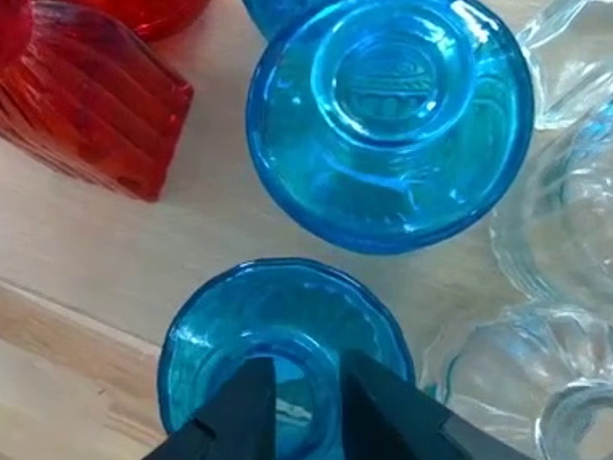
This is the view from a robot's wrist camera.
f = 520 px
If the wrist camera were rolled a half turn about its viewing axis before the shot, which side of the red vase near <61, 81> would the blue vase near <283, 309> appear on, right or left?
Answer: left
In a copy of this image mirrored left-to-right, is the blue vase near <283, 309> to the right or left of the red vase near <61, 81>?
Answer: left
